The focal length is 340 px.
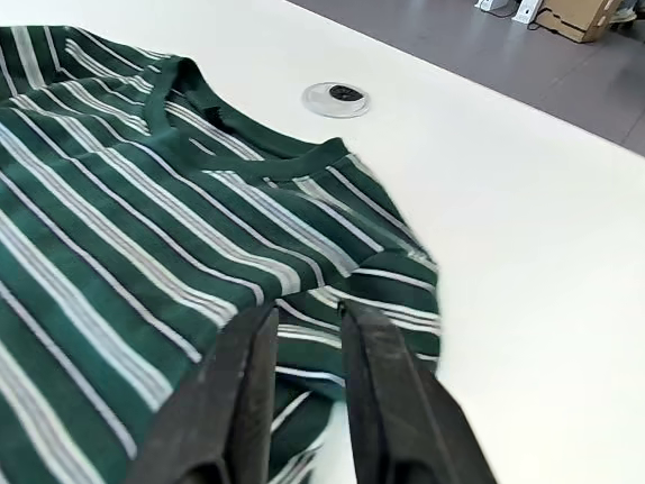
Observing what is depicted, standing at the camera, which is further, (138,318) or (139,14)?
(139,14)

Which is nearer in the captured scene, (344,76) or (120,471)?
(120,471)

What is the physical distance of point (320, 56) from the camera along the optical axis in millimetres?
375

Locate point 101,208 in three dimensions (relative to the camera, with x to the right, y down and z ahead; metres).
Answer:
(-0.129, -0.019, 0.201)

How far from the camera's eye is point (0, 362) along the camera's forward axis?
0.14m

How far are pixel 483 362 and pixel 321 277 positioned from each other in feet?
0.31

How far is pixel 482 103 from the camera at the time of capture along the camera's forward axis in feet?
1.12

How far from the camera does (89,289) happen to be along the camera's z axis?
16.6 cm

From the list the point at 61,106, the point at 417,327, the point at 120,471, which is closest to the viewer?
the point at 120,471

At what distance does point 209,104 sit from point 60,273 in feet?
0.56

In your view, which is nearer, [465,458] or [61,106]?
[465,458]

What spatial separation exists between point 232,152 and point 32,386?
0.18 m

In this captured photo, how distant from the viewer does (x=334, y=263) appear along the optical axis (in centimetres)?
19.2

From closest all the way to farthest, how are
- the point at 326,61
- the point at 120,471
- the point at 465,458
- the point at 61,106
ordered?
1. the point at 465,458
2. the point at 120,471
3. the point at 61,106
4. the point at 326,61

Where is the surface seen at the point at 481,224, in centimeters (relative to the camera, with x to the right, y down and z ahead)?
(11.1, -1.2, 24.1)

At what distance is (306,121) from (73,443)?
264mm

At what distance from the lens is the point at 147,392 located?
5.51 inches

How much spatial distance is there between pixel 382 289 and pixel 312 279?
0.04 m

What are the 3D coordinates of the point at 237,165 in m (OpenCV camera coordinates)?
(-0.058, -0.051, 0.236)

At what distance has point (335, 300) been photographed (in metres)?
0.18

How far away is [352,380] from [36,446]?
0.463 ft

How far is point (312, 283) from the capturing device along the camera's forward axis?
0.595ft

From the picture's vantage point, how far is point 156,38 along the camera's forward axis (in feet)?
1.21
